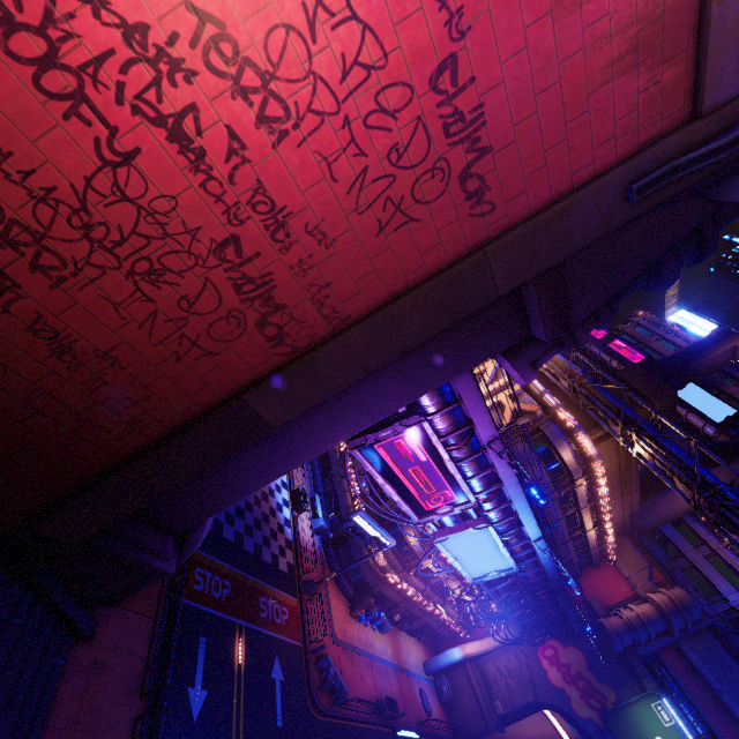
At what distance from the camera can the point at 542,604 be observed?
30172 mm

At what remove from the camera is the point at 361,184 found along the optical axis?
6789 mm

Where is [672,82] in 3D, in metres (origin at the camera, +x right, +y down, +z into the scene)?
(5.86, -5.55, 7.15)

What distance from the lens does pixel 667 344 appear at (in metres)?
64.4

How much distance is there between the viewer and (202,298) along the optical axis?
723 cm

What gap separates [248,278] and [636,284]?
481 inches

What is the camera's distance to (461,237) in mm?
7855

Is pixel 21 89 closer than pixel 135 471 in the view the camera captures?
Yes

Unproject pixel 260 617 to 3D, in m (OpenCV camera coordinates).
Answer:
(-6.12, 13.90, 20.73)

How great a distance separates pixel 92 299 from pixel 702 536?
63.2m

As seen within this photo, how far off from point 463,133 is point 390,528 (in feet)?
98.4

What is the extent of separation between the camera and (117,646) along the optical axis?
43.4 ft

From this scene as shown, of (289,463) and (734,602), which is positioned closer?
(289,463)

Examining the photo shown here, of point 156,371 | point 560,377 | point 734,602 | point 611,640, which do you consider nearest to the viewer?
point 156,371

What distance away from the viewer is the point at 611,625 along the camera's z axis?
33281mm

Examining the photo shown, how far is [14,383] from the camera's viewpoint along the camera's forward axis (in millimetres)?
7258

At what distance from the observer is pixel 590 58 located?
6562 mm

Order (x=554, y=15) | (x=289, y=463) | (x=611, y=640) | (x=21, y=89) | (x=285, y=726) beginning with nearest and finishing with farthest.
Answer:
(x=21, y=89), (x=554, y=15), (x=289, y=463), (x=285, y=726), (x=611, y=640)

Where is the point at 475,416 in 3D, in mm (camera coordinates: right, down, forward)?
(4075, 1804, 14250)

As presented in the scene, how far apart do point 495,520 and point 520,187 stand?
695 inches

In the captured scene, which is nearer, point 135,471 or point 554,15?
point 554,15

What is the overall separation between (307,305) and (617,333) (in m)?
79.1

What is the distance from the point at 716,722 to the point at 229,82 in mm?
52492
